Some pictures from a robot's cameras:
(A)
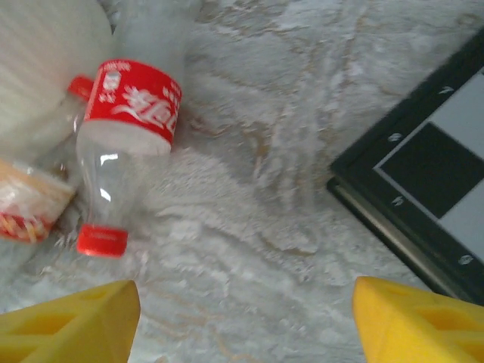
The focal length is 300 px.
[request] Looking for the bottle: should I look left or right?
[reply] left
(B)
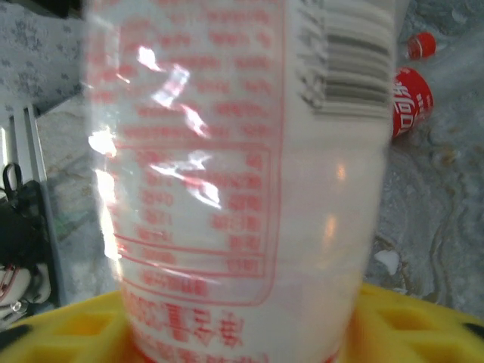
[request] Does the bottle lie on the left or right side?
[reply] right
